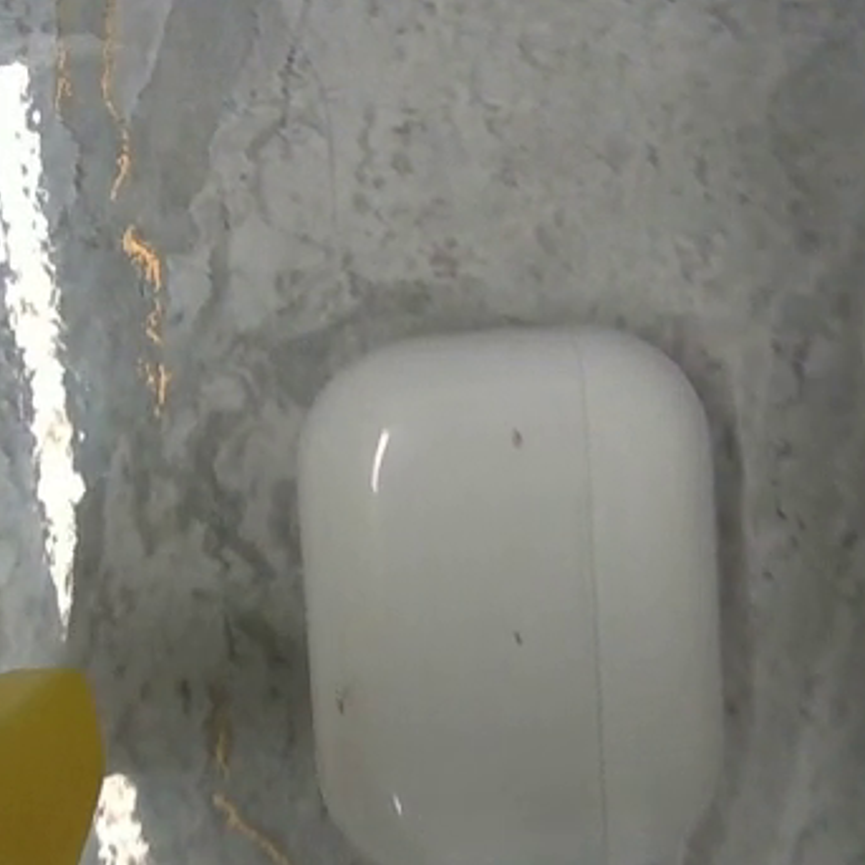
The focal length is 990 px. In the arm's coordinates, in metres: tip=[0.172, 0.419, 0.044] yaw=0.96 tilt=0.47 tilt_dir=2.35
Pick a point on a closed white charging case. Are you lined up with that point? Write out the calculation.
Closed white charging case: pixel (513, 596)
Going straight down, the gripper lands at: (511, 689)
Offset right in the image ≈ 0.000 m
Offset up in the image ≈ 0.009 m
Image right, in the arm's axes = (cos(yaw), sin(yaw)) = (cos(0.96), sin(0.96)) = (0.574, 0.819)
Image up, in the arm's axes = (-sin(yaw), cos(yaw)) = (-0.819, 0.574)
Move = offset right * image right + offset up * image up = 0.000 * (0.574, 0.819) + 0.009 * (-0.819, 0.574) = (-0.007, 0.005) m
Target = tip + move = (0.172, 0.419) + (-0.007, 0.005) = (0.165, 0.424) m
Distance to move = sqrt((-0.007)^2 + 0.005^2) = 0.009 m
Lined up (within 0.02 m)? 0.009 < 0.02, so yes
